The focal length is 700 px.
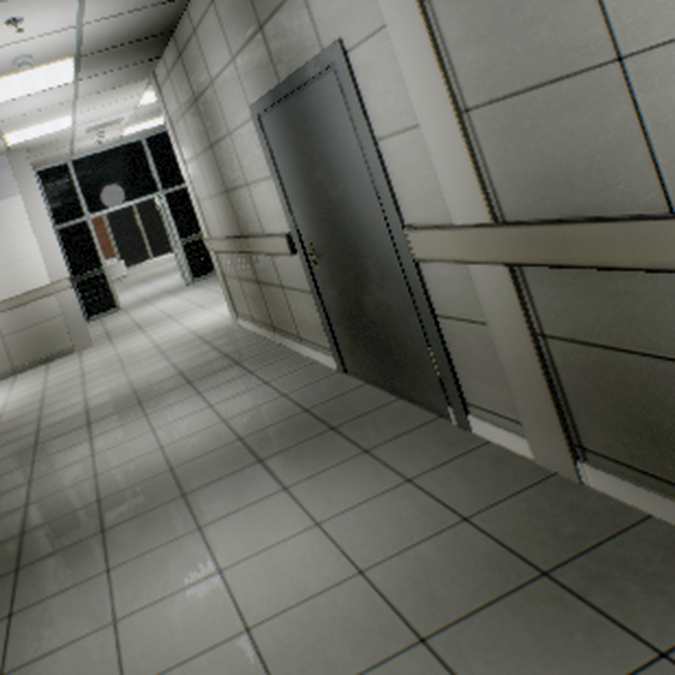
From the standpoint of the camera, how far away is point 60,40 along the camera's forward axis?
5242 mm

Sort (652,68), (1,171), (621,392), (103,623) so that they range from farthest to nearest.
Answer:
1. (1,171)
2. (103,623)
3. (621,392)
4. (652,68)

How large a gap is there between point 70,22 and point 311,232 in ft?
8.28

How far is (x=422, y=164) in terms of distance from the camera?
3329 mm

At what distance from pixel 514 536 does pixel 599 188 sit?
1405 mm

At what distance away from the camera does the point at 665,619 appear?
2.47m

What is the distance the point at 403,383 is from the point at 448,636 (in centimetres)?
212

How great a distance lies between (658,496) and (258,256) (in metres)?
4.47

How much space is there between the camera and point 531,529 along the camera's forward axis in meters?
3.07

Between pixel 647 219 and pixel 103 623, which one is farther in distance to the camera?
pixel 103 623

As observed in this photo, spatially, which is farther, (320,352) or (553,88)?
(320,352)

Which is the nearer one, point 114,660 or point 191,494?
point 114,660

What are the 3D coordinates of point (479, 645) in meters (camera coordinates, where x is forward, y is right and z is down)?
(2.56, 0.42, 0.93)

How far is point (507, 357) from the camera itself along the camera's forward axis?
11.0ft

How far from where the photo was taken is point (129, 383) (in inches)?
296

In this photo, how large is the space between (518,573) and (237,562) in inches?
49.9

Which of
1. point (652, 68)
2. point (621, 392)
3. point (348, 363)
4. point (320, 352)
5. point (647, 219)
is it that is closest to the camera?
point (652, 68)

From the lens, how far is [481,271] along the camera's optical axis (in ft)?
10.6

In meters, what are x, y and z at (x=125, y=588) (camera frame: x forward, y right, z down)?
(3.50, -1.03, 1.16)

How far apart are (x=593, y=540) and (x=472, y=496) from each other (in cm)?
61

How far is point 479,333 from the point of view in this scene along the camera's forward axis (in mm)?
3546

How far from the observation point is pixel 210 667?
9.21 feet

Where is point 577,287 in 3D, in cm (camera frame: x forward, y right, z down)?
(276, 86, -22)
